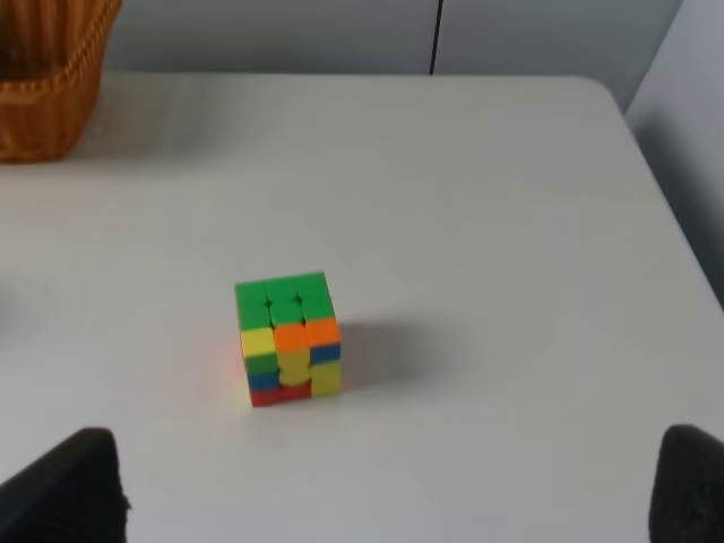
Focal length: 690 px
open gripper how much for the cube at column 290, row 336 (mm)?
54 millimeters
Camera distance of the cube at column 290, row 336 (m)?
0.383 meters
